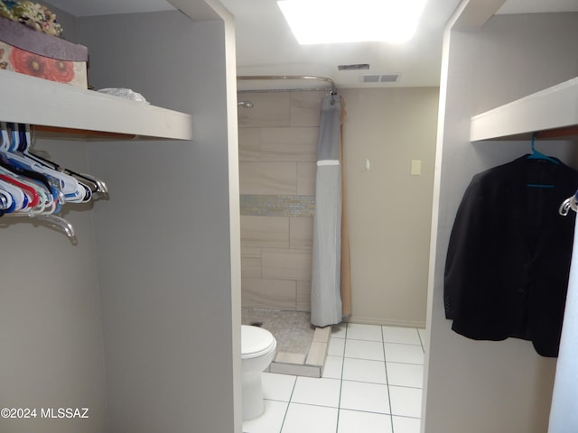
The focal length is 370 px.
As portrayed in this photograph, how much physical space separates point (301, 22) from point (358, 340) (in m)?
2.45

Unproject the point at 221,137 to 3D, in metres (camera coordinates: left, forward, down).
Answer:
(0.26, 1.44, -0.31)

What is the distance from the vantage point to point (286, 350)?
2.78 m

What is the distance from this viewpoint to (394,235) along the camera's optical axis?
10.3 feet

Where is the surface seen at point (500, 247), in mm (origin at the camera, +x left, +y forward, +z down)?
(-797, 1400, 117)

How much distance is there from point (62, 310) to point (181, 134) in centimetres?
83

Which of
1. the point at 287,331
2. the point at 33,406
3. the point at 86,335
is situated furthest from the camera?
the point at 287,331

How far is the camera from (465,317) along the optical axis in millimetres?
1440

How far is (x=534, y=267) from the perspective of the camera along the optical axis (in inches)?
53.4

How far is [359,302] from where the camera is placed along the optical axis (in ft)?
10.8

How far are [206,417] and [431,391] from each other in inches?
39.5

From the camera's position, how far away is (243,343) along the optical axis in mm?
2127

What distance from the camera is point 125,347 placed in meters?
1.68

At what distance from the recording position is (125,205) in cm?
157

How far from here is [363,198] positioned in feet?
10.3

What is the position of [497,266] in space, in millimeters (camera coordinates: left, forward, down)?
(-786, 1405, 189)

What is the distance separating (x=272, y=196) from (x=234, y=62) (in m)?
1.78

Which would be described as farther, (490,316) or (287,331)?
(287,331)

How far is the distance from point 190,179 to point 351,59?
123 centimetres

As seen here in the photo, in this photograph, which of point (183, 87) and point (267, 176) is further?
point (267, 176)

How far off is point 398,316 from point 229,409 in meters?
2.04

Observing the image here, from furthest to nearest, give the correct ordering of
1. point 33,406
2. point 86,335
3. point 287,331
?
point 287,331
point 86,335
point 33,406

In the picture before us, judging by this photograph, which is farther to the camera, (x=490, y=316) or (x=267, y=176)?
(x=267, y=176)
